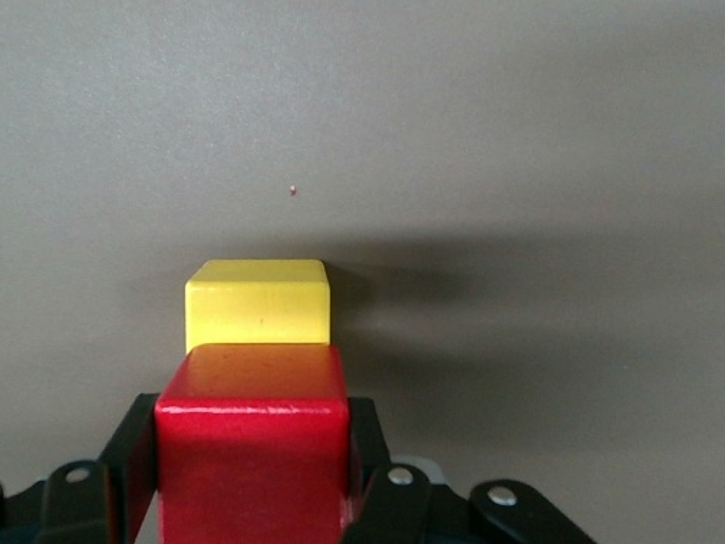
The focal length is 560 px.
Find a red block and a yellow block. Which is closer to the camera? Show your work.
Red block: pixel (250, 414), depth ≈ 14.2 cm
Yellow block: pixel (241, 302), depth ≈ 19.0 cm
Compare the depths: 14.2 < 19.0
Answer: red block
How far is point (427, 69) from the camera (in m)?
0.23
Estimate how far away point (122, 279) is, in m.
0.24
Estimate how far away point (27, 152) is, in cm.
23.4
